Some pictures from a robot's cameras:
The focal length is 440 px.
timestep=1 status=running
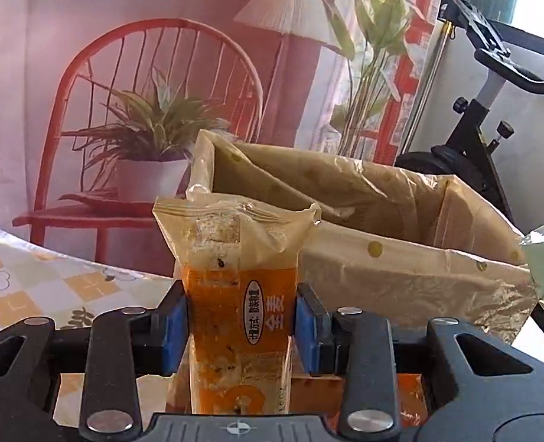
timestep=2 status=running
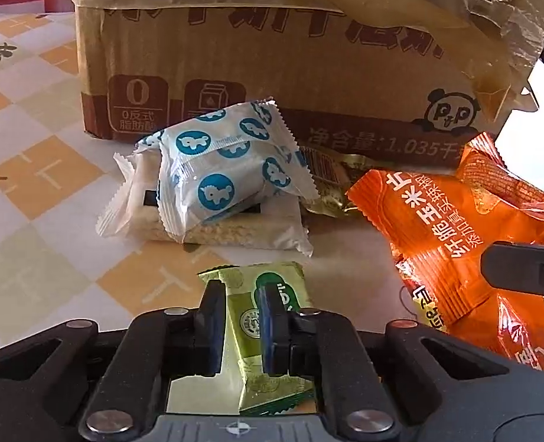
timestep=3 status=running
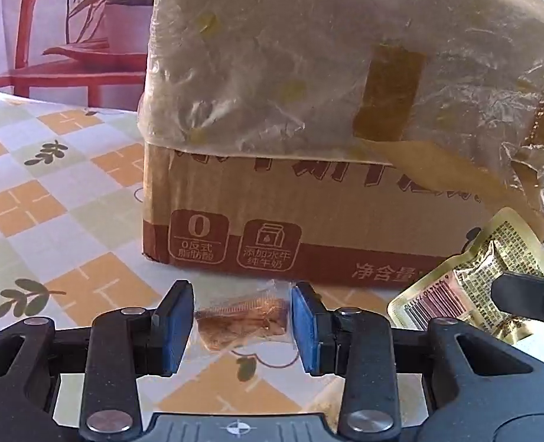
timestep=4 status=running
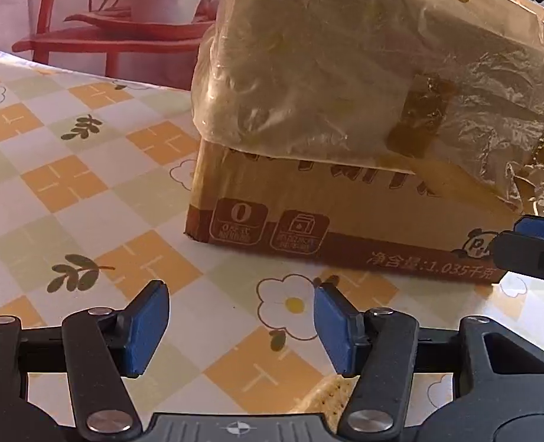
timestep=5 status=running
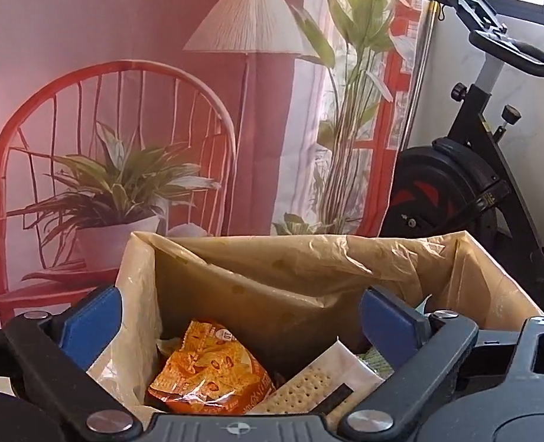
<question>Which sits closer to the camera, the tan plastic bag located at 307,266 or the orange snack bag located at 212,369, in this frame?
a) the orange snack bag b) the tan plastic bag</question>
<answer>a</answer>
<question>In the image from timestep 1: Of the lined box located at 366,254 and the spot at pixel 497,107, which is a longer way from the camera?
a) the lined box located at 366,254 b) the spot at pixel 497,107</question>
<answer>b</answer>
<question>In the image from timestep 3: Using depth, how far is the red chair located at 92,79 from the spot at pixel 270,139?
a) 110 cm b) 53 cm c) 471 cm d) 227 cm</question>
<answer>b</answer>
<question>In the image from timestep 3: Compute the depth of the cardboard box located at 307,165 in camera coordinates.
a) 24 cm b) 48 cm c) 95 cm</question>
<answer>a</answer>
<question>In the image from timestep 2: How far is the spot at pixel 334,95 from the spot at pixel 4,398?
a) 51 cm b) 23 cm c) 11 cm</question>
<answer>b</answer>
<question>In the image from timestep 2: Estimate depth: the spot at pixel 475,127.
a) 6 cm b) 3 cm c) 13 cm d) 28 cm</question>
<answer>d</answer>
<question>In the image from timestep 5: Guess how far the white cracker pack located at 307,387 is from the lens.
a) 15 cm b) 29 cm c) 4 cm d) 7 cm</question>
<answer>b</answer>
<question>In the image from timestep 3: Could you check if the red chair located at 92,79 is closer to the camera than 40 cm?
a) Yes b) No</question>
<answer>b</answer>
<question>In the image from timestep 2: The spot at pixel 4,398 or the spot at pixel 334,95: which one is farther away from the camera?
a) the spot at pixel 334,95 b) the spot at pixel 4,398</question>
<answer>a</answer>
